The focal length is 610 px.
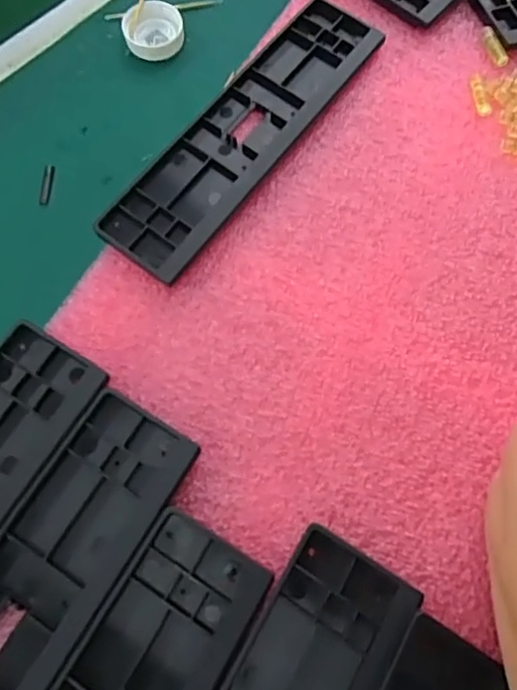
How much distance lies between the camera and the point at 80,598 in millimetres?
219

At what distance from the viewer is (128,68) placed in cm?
30.5

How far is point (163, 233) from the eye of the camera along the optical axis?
0.825 feet

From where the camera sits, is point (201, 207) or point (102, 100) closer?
point (201, 207)

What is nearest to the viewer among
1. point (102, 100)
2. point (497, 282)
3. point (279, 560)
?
point (279, 560)

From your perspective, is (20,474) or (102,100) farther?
(102,100)

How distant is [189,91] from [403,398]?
188 millimetres

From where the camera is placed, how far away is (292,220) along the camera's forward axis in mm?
257

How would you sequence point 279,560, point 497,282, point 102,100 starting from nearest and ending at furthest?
point 279,560 < point 497,282 < point 102,100

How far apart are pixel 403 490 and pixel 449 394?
0.039 metres

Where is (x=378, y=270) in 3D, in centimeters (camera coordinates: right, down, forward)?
(5.0, -3.1, 25.0)

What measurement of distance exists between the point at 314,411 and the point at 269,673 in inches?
3.20

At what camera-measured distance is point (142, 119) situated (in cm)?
29.9

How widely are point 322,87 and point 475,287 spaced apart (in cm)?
11.5

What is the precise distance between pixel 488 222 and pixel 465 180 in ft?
0.072

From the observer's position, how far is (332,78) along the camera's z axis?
27.2cm

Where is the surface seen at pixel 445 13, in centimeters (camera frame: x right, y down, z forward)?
(9.5, -16.8, 28.3)

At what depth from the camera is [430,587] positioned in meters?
0.220

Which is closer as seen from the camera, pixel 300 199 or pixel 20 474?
pixel 20 474

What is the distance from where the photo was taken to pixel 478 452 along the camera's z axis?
0.231 meters

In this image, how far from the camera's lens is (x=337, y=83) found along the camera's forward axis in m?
0.272

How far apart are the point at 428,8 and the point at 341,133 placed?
0.286ft

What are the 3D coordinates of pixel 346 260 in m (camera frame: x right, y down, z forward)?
(0.037, -0.036, 0.251)
